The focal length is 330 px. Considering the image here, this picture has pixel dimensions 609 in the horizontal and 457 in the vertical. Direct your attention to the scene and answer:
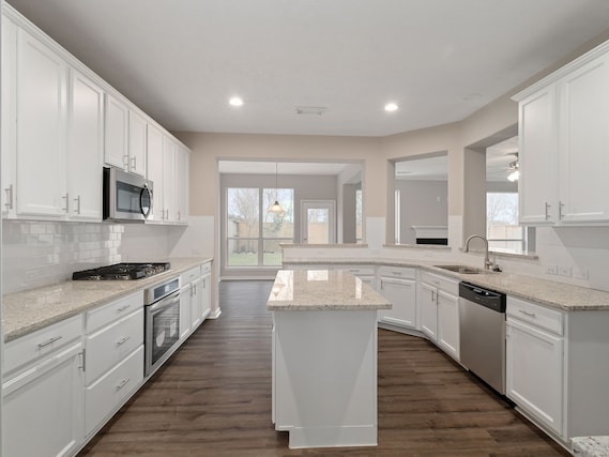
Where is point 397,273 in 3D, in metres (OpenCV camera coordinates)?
(1.19, 0.57, 4.12)

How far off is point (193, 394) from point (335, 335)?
1.45 meters

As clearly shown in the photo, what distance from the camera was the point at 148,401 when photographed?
2.57 m

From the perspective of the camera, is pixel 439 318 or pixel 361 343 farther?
pixel 439 318

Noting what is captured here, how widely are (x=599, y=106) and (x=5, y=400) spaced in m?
3.40

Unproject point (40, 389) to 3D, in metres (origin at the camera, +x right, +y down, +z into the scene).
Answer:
(-1.25, 0.76, 1.61)

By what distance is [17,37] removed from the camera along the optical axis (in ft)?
5.84

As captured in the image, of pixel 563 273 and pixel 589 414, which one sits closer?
pixel 589 414

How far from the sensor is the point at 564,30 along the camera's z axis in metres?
2.23

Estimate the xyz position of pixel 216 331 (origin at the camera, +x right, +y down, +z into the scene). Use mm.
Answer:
(-1115, 1315, 4238)

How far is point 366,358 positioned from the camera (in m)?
1.98

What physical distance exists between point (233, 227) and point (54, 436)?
22.9 feet

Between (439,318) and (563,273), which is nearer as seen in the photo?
(563,273)

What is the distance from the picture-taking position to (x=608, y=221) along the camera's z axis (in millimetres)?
1881

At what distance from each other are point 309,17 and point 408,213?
23.1ft

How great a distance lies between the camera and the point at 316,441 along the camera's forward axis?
6.49ft

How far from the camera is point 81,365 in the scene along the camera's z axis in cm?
191

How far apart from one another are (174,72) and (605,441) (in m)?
3.42

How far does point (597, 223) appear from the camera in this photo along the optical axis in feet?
6.42

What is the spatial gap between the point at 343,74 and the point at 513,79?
1.60 meters

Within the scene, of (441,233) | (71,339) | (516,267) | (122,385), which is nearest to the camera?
(71,339)

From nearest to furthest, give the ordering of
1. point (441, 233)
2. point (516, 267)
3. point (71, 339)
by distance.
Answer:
point (71, 339), point (516, 267), point (441, 233)

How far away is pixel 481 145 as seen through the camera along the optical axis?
389 cm
